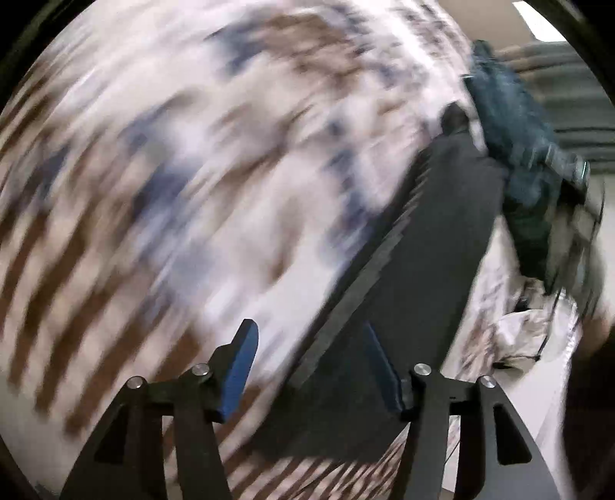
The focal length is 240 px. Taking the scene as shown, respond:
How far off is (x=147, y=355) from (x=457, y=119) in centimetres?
51.5

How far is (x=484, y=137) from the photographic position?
443 mm

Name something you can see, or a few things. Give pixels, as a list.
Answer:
- dark garment (423, 277)
- floral bedspread (215, 162)
- teal garment (511, 127)

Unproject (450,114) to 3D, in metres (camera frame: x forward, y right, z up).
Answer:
(0.310, 0.251, 0.266)

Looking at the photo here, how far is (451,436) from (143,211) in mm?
685

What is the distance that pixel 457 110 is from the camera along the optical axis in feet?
1.02

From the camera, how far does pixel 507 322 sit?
1.713 feet

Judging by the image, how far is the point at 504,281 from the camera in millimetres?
528

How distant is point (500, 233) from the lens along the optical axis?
0.51 meters

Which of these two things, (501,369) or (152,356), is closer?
(152,356)

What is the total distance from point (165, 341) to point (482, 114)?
0.78 m

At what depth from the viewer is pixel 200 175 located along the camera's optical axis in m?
0.12

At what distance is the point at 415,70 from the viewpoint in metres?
0.29

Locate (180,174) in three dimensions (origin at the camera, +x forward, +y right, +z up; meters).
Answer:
(0.109, -0.072, 0.048)

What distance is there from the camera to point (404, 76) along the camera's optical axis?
258 mm

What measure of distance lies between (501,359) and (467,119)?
759 mm

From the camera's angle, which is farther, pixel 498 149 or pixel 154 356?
pixel 498 149
